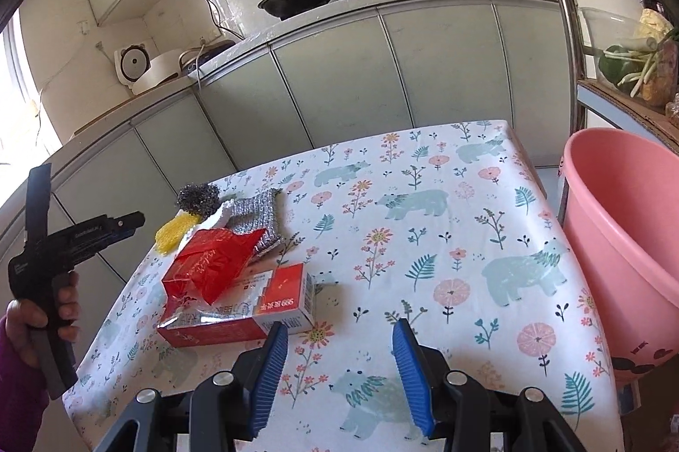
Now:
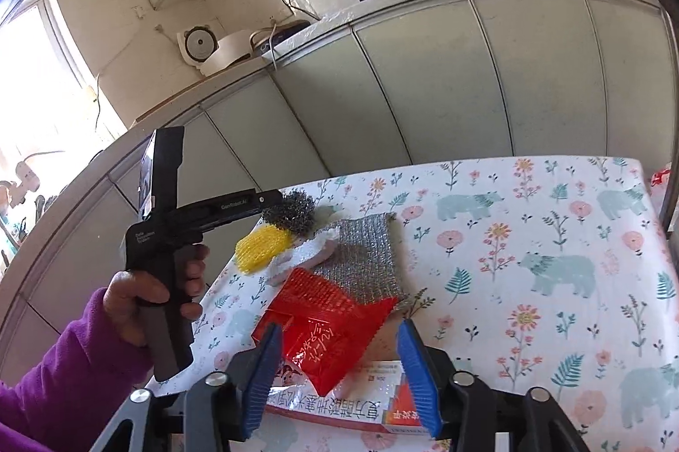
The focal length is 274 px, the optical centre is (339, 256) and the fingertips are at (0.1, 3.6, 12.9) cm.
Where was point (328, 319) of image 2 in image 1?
[212, 245]
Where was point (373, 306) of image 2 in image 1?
[247, 235]
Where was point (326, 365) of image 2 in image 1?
[209, 279]
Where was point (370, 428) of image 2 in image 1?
[248, 331]
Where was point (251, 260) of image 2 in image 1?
[168, 241]
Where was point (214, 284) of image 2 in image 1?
[138, 268]
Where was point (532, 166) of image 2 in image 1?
[398, 137]
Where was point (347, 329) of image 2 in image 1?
[227, 251]
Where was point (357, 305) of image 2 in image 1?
[235, 235]
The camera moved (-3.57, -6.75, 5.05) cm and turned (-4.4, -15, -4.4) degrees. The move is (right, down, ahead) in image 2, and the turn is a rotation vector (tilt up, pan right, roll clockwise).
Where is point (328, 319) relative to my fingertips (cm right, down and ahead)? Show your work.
Same point in image 1: (212, 245)
Lens distortion: small
Corrected for the turn = (212, 245) rotated by (4.4, 15, 4.4) degrees = (293, 219)
Parallax in y = 219 − 319 = -100 px
Pixels from centre = 219 − 256 = -37 px
Depth = (focal length × move down − pixels from centre × move ahead) / parallax = (274 × (-6.75) − (-37) × 5.05) / (-100) = (-1849.5 − (-186.85)) / (-100) = -1662.65 / (-100) = 16.6 cm
Right of the camera = (x − centre x) × depth / focal length = (328 − 339) × 16.6 / 274 = -0.7 cm
Down from the camera = (y − centre y) × depth / focal length = (319 − 256) × 16.6 / 274 = 3.8 cm
From the fingertips = (right, down, depth) − fingertips = (-0.7, 3.8, 16.6) − (0.1, 3.6, 12.9) = (-0.8, 0.2, 3.7) cm
Between the fingers? no
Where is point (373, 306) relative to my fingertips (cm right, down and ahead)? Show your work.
Same point in image 1: (247, 235)
Lens distortion: small
Corrected for the turn = (247, 235) rotated by (4.4, 15, 4.4) degrees = (324, 211)
Parallax in y = 211 − 306 = -95 px
Pixels from centre = 211 − 256 = -45 px
Depth = (focal length × move down − pixels from centre × move ahead) / parallax = (274 × (-6.75) − (-45) × 5.05) / (-95) = (-1849.5 − (-227.25)) / (-95) = -1622.25 / (-95) = 17.1 cm
Right of the camera = (x − centre x) × depth / focal length = (373 − 339) × 17.1 / 274 = 2.1 cm
Down from the camera = (y − centre y) × depth / focal length = (306 − 256) × 17.1 / 274 = 3.1 cm
From the fingertips = (right, down, depth) − fingertips = (2.1, 3.1, 17.1) − (0.1, 3.6, 12.9) = (2.0, -0.5, 4.2) cm
Between the fingers? no
